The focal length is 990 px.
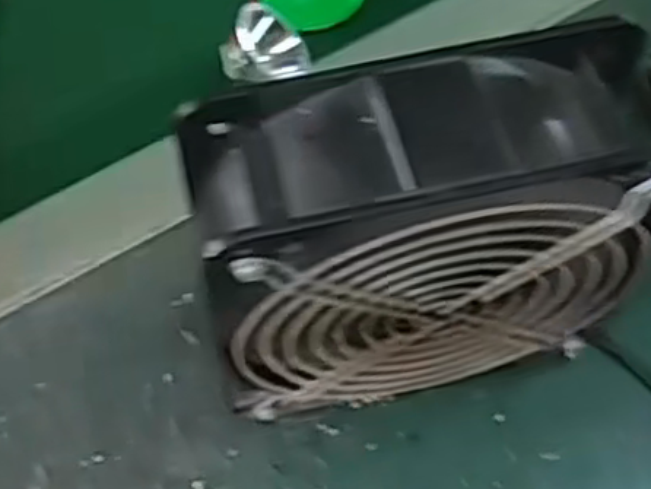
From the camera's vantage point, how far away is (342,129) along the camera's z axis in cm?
28.3

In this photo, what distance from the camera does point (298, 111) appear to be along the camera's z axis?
0.952 ft

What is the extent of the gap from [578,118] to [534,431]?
0.454 feet

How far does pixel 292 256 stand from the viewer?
0.904ft

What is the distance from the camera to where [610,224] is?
11.62 inches

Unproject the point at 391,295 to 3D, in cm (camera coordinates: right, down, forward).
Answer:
(2.0, 1.5, 31.1)

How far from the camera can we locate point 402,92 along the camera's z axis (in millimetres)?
282

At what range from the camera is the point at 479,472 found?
0.39 m

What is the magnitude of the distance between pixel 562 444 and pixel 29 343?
0.699ft

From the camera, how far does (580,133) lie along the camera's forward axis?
311 millimetres

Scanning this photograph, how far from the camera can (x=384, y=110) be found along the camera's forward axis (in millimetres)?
278

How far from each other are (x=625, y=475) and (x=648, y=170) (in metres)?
0.15

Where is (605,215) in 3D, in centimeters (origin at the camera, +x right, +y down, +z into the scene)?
(8.0, -0.9, 29.2)

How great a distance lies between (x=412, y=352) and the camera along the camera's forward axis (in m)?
0.35

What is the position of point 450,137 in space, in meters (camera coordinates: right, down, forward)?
(0.034, -0.030, 0.273)

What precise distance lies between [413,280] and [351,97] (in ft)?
0.20
